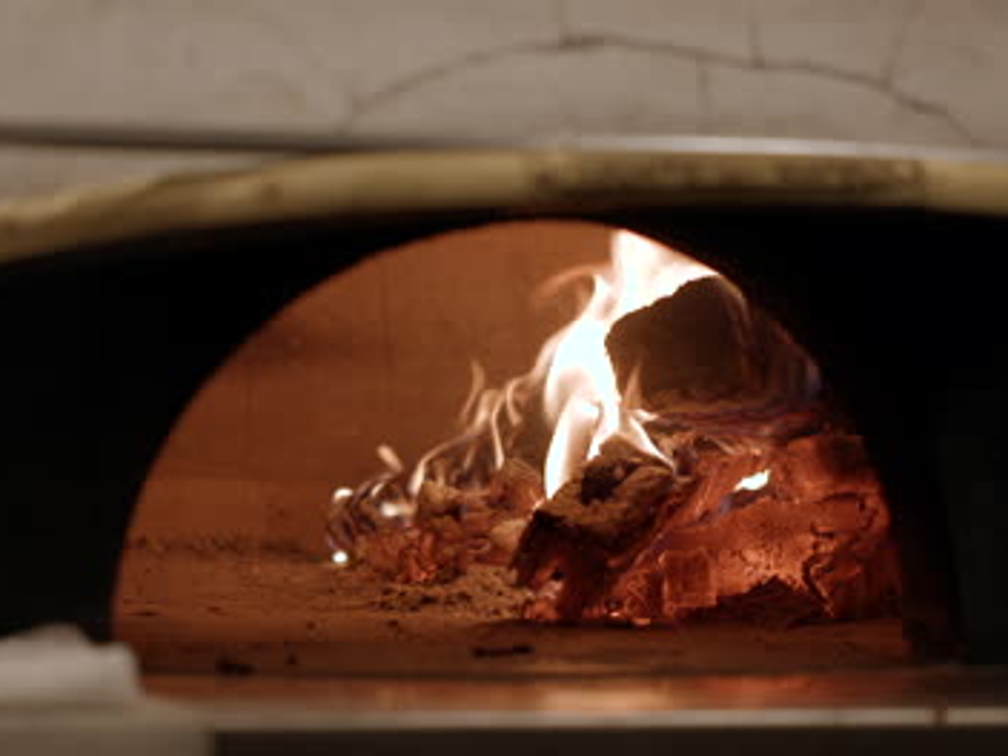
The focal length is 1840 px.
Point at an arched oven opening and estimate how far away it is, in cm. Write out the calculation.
Position in the image: (516, 479)
Opposite edges: (144, 491), (871, 468)
Size in pixels = √((871 - 144)² + (491 - 468)²) = 727 px
Actual size ≈ 51.0 cm
Distance from the camera = focal length × actual size / size in pixels = 1840 × 51.0 / 727 = 129.1 cm
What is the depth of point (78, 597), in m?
0.963
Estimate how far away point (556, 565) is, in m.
1.203
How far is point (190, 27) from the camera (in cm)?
94.6
